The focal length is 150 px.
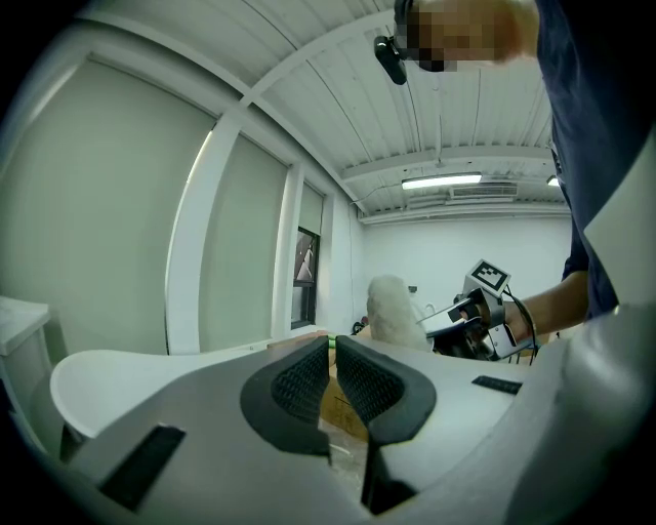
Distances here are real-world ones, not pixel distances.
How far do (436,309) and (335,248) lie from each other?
229.5 cm

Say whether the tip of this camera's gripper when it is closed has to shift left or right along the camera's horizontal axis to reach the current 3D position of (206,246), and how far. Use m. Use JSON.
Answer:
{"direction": "left", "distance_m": 0.956}

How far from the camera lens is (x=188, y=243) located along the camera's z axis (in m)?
0.777

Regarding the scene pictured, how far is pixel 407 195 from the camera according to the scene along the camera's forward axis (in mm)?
2720

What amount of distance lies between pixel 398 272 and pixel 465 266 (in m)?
1.379

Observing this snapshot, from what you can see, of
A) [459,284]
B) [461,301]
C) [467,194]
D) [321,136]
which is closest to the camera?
[461,301]

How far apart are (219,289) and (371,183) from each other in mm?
2667

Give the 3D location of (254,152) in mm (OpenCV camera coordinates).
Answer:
(-782, -1126, 1285)

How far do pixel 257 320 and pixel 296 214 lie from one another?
1.168 meters

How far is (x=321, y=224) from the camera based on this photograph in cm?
237.4

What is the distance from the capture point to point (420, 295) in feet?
9.223

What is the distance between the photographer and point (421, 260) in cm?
290.1

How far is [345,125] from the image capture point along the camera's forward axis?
1.393 m

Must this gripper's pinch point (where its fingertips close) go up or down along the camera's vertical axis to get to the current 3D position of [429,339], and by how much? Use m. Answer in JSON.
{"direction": "down", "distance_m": 0.063}

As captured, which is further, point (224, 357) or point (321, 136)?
point (321, 136)

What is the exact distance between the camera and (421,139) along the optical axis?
4.664 feet

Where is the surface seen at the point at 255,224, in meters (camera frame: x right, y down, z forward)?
(-0.724, -0.369, 1.371)

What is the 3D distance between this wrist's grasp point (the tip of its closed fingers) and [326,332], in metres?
1.635

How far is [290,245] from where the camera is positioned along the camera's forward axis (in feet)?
5.080

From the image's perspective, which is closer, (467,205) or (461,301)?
(461,301)

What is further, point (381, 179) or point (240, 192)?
point (381, 179)

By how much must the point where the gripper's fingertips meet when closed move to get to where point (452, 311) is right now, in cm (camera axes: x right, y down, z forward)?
(17.6, 2.1, 8.5)

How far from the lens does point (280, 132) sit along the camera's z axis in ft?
4.275

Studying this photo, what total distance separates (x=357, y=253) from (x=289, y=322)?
6.692 feet

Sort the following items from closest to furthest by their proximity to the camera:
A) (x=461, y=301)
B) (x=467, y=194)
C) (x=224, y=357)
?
(x=461, y=301)
(x=224, y=357)
(x=467, y=194)

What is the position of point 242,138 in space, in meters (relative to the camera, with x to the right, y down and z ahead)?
(-0.862, -1.199, 1.138)

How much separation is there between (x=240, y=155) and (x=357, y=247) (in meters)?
2.506
